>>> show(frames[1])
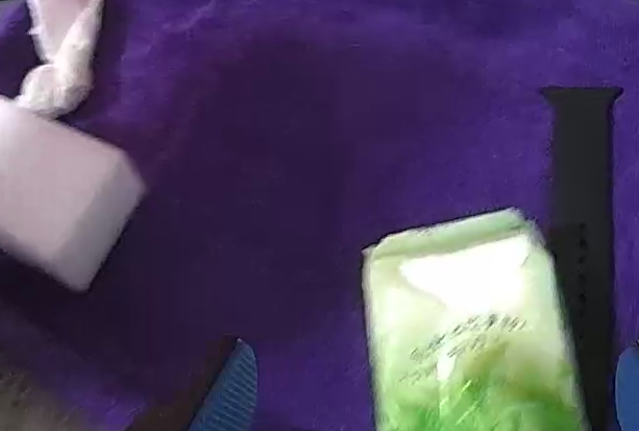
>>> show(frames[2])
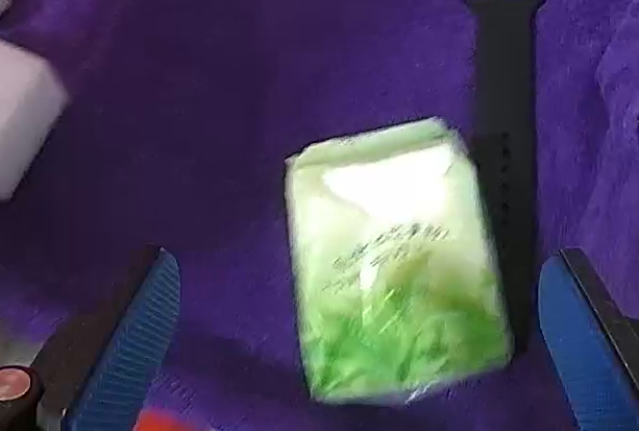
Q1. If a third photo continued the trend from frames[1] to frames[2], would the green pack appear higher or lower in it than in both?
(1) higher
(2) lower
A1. (1)

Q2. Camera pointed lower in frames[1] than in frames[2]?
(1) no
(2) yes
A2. (1)

